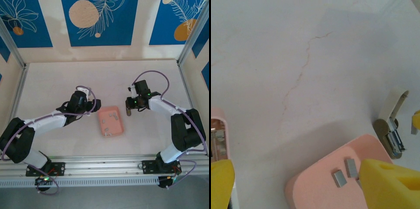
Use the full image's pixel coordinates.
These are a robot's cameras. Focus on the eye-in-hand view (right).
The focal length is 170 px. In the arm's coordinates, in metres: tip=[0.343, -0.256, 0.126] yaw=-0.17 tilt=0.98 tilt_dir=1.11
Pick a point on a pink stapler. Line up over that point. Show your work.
Pink stapler: at (213, 139)
Going straight down, the gripper lands at: (257, 179)
Gap right in the image ~ -0.048 m
Gap up in the image ~ 0.027 m
Image right, in the arm's axes = (cos(yaw), sin(yaw)) = (cos(-0.17), sin(-0.17)) = (0.986, -0.169)
Image up, in the arm's axes = (-sin(yaw), cos(yaw)) = (0.169, 0.986)
Move = gap right * image right + gap up * image up = -0.048 * (0.986, -0.169) + 0.027 * (0.169, 0.986) = (-0.043, 0.035) m
Target = tip + move = (0.343, -0.256) + (-0.043, 0.035) = (0.300, -0.221) m
Distance to move = sqrt((-0.043)**2 + 0.035**2) = 0.055 m
Lined up to begin with (within 0.02 m)? 0.055 >= 0.02, so no
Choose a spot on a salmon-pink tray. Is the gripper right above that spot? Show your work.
Salmon-pink tray: at (315, 191)
Going straight down, the gripper lands at: (257, 179)
Gap right in the image ~ 0.068 m
Gap up in the image ~ -0.013 m
Image right, in the arm's axes = (cos(yaw), sin(yaw)) = (cos(-0.17), sin(-0.17)) = (0.986, -0.169)
Image up, in the arm's axes = (-sin(yaw), cos(yaw)) = (0.169, 0.986)
Move = gap right * image right + gap up * image up = 0.068 * (0.986, -0.169) + (-0.013) * (0.169, 0.986) = (0.065, -0.024) m
Target = tip + move = (0.343, -0.256) + (0.065, -0.024) = (0.408, -0.280) m
Distance to move = sqrt(0.065**2 + (-0.024)**2) = 0.069 m
Lined up (within 0.02 m)? 0.069 >= 0.02, so no
